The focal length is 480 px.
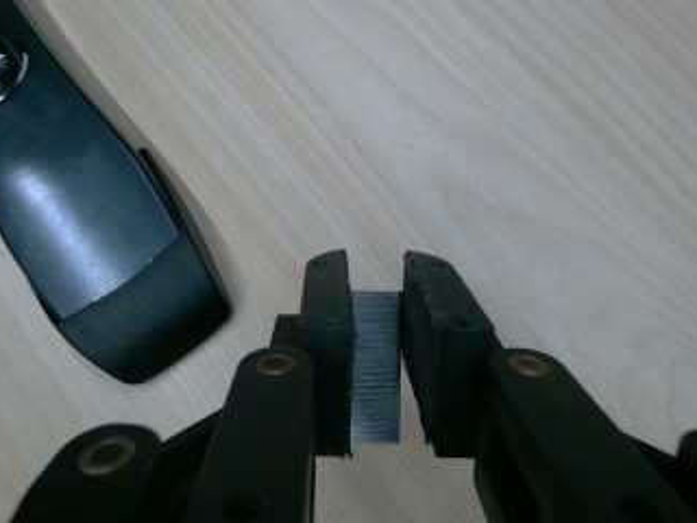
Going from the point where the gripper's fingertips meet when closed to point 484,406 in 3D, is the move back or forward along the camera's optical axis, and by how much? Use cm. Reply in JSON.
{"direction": "back", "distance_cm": 3.7}

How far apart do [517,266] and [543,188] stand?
1.08 inches

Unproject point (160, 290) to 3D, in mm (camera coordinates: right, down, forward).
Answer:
(-54, 8, 134)

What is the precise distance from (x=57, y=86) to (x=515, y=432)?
16.0cm

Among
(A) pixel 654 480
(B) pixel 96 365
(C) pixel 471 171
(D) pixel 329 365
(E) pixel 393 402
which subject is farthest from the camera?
(C) pixel 471 171

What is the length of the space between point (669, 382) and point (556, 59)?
10.9 cm

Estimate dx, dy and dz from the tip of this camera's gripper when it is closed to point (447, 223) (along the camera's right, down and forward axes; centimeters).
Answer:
(2.6, -1.9, 3.9)

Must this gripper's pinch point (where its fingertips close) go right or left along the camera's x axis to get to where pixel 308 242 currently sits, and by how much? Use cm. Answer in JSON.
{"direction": "left", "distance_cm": 1.8}

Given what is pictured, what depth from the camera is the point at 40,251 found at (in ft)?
0.447

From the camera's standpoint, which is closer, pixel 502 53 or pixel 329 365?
pixel 329 365

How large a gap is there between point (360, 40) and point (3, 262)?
0.141 metres

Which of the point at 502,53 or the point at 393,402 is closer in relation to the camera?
the point at 393,402

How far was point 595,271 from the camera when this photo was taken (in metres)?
0.148

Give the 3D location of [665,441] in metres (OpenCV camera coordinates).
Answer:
(0.092, 0.052, 0.139)

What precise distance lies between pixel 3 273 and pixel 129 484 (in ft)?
0.442

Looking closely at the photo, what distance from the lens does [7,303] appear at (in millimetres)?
149

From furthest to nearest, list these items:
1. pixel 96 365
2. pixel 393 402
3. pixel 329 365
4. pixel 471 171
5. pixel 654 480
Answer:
1. pixel 471 171
2. pixel 96 365
3. pixel 393 402
4. pixel 329 365
5. pixel 654 480

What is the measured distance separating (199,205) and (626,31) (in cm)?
15.6

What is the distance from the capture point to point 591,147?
156 millimetres

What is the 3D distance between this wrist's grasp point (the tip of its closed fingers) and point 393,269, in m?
0.038

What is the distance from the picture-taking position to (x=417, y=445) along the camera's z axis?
0.139m

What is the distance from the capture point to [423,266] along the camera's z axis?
0.315 ft

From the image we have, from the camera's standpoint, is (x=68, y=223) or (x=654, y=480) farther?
(x=68, y=223)

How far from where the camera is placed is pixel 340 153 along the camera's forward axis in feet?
0.513

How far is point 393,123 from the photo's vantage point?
158 mm

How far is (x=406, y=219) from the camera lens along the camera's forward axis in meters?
0.152

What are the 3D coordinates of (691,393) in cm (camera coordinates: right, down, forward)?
(10.1, 3.9, 14.2)
